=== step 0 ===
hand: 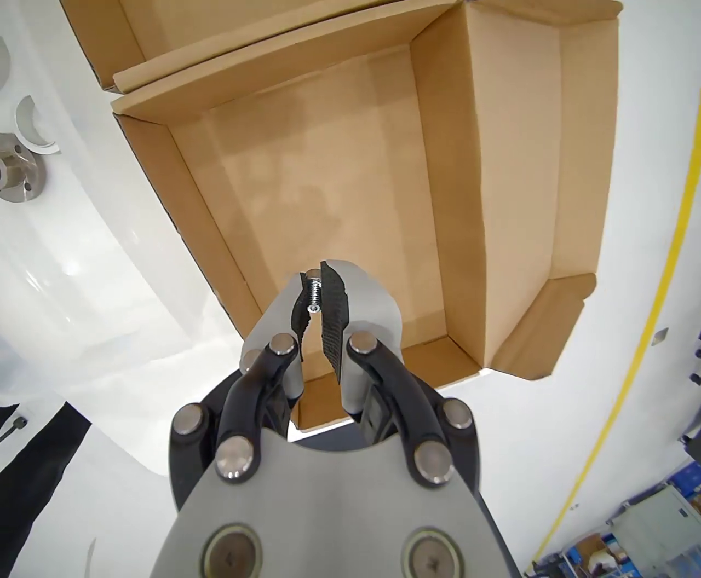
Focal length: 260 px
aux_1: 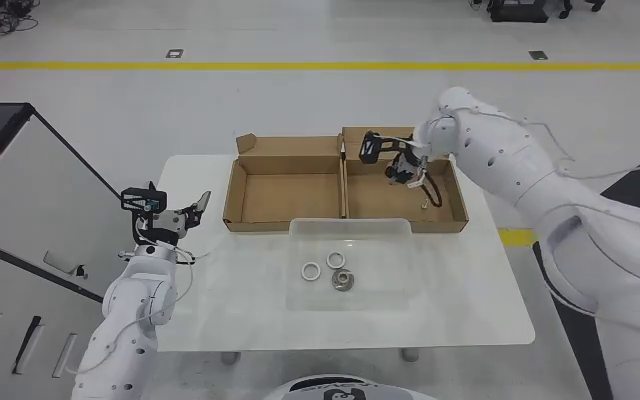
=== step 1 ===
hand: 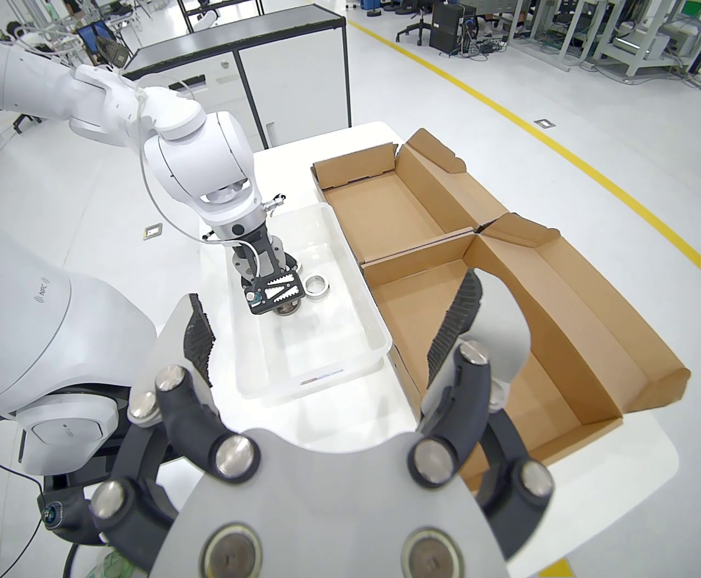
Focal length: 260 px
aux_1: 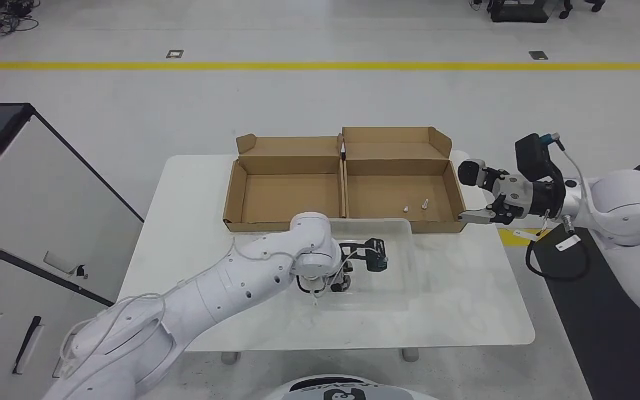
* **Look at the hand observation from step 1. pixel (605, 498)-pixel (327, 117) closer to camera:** pixel (605, 498)
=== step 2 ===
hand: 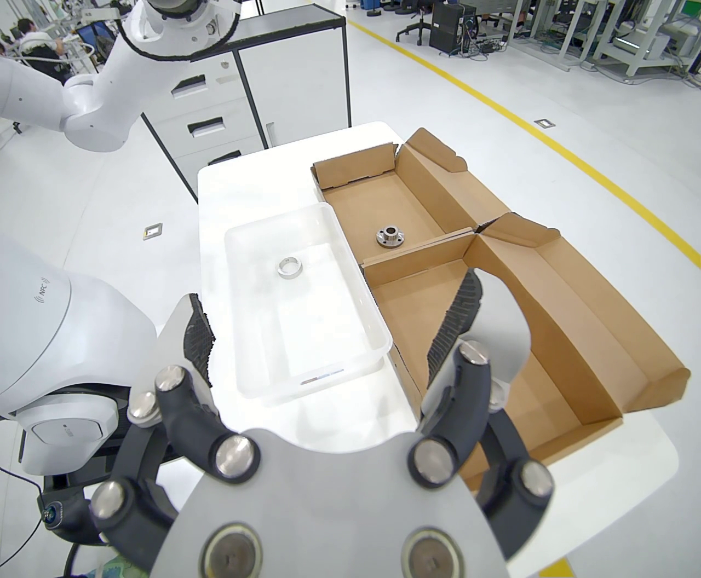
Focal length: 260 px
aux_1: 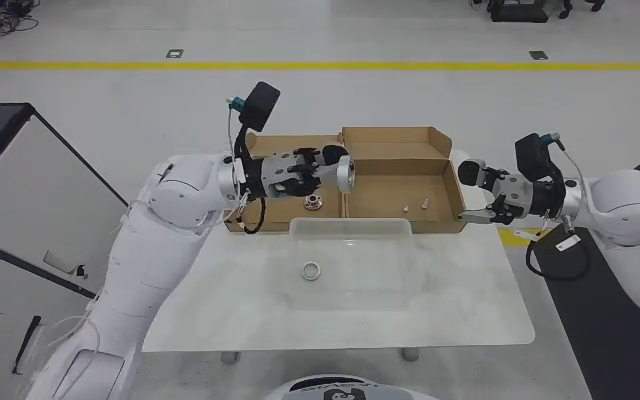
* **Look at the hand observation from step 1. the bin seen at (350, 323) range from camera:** 448 mm
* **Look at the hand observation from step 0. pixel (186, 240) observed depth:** 181 mm
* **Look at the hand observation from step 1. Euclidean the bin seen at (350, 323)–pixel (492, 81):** 3159 mm
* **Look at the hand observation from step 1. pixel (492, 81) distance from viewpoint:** 2423 mm
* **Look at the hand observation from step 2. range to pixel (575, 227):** 1355 mm
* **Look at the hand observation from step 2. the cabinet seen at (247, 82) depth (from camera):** 893 mm
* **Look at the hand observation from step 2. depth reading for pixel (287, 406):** 386 mm
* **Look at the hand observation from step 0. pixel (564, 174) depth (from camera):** 309 mm
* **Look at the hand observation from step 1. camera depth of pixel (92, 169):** 2125 mm
